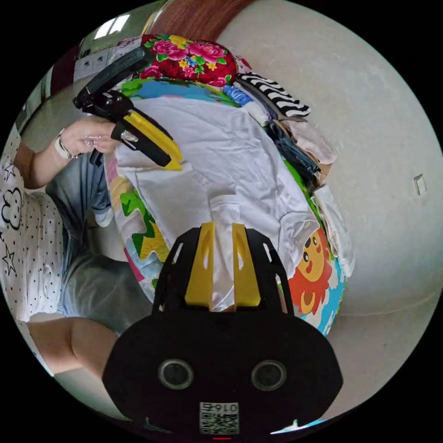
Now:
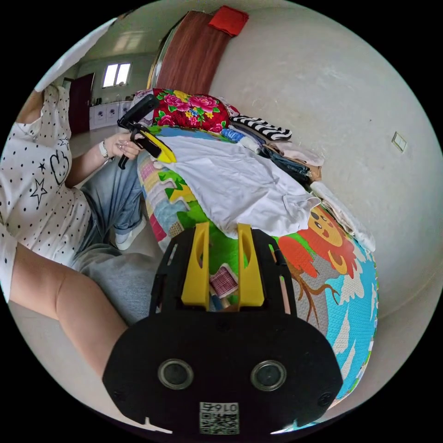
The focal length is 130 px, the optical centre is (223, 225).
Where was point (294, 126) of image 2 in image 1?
[315, 105]
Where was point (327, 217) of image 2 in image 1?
[319, 237]
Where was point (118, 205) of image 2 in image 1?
[91, 193]
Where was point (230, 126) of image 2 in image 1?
[235, 83]
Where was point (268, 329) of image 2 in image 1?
on the gripper
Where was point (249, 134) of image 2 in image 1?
[259, 100]
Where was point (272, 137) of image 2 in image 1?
[287, 113]
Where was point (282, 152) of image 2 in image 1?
[295, 138]
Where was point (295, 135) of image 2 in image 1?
[313, 115]
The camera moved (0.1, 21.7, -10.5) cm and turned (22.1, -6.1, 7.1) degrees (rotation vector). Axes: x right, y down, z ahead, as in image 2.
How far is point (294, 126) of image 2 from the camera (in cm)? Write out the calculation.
Match in image 1: (315, 105)
Lens distortion: too large to triangulate
Depth by eye ≈ 92.8 cm
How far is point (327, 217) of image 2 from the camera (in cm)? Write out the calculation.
Match in image 1: (319, 237)
Lens distortion: too large to triangulate
Depth by eye ≈ 53.9 cm
